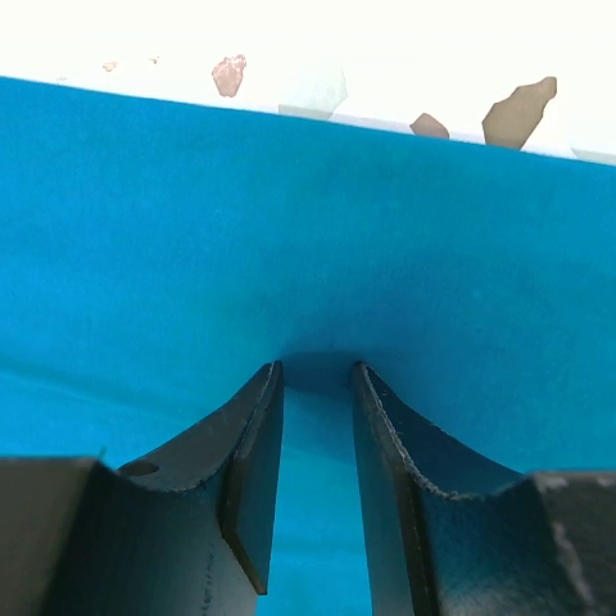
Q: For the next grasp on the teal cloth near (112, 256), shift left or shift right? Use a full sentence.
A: For alignment with the teal cloth, the direction of travel is left.
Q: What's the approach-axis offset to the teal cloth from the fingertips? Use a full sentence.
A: The remaining forward travel before the fingers are even with the teal cloth is 3.1 centimetres.
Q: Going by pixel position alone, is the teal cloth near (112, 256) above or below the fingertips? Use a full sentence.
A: In the picture, the teal cloth near (112, 256) is above the fingertips.
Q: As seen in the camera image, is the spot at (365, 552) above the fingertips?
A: No.
